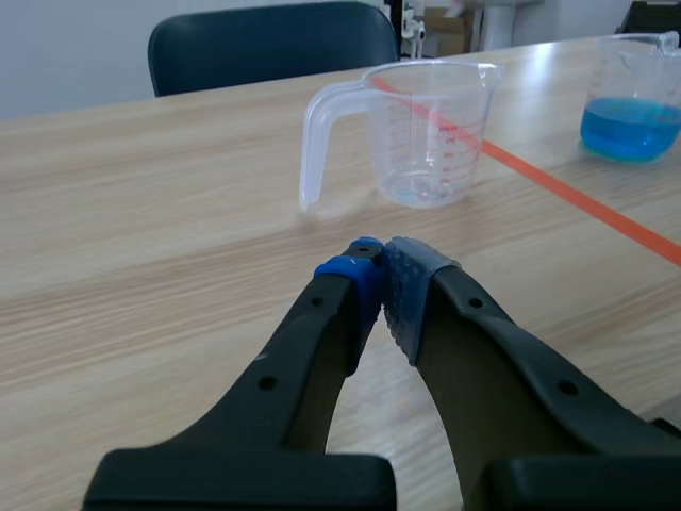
how far is it the dark chair seen at [270, 45] to pixel [302, 378]
Give it in cm.

Somewhere around 76.4 cm.

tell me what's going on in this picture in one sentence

a black two-fingered gripper with blue tips is held closed over a light wood-look table with two clear measuring cups, one of them holding blue liquid.

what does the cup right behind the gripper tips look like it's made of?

clear plastic

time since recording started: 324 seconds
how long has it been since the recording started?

it's been 324 seconds.

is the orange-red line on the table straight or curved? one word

straight

I'd like the distance from the camera to pixel [302, 378]. Give it in cm.

The depth is 7.6 cm.

